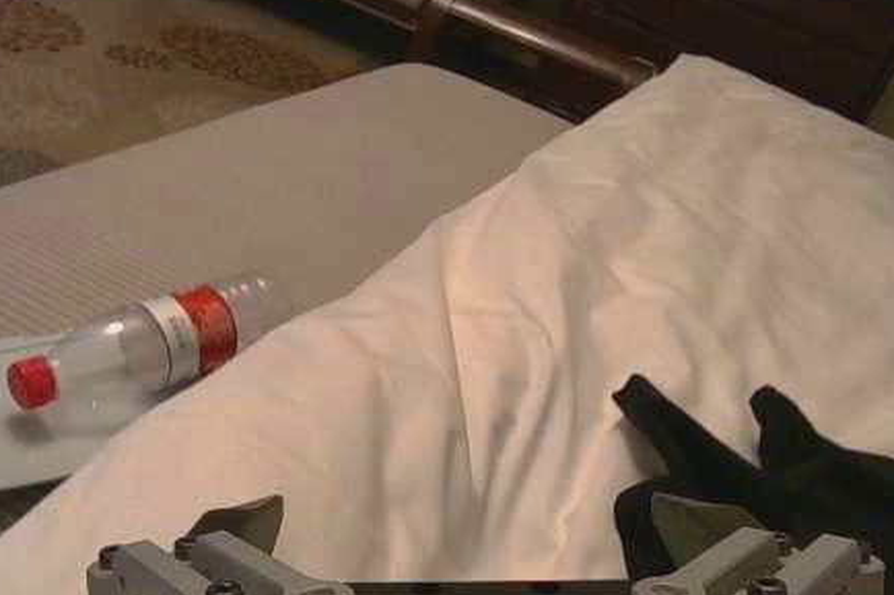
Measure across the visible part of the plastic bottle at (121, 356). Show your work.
Physical size: about 20.6 cm
Endpoints: (12, 397), (283, 297)
Size in pixels = sqrt((283 - 12)^2 + (397 - 297)^2) = 289 px
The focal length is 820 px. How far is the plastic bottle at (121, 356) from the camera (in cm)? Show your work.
Distance = focal length * physical size / size in pixels = 820 * 20.6 / 289 = 58.4 cm
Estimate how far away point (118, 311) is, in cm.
56.5
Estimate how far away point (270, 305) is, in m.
0.629
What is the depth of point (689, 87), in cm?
128.1
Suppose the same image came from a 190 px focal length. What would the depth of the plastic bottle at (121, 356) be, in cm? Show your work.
Distance = focal length * physical size / size in pixels = 190 * 20.6 / 289 = 13.5 cm
